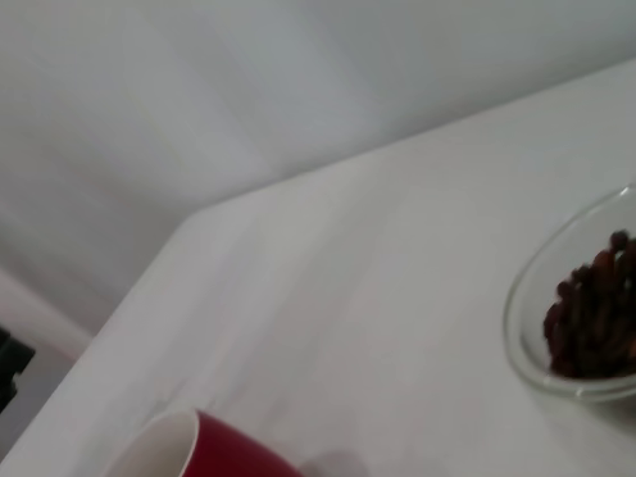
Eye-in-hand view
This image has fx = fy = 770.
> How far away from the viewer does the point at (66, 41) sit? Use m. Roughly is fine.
Maybe 0.75 m.
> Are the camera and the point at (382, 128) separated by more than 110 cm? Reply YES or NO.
NO
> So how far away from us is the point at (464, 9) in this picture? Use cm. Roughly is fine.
Around 51 cm.
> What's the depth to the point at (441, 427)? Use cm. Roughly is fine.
It's 38 cm away.
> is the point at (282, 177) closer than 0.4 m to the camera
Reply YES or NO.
NO
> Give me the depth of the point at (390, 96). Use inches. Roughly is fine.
It's roughly 24 in from the lens.
